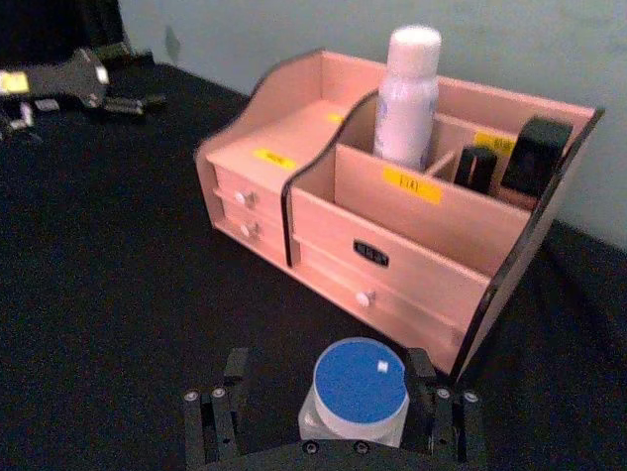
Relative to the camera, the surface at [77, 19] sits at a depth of 33.6 inches.
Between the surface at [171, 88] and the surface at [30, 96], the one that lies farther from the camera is the surface at [171, 88].
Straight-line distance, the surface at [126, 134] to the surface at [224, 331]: 16.7 inches.
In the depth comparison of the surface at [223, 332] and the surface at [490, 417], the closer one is the surface at [490, 417].
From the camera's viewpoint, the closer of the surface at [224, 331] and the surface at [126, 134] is the surface at [224, 331].
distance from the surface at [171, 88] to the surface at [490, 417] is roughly 28.9 inches
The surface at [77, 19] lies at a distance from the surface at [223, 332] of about 35.3 inches.
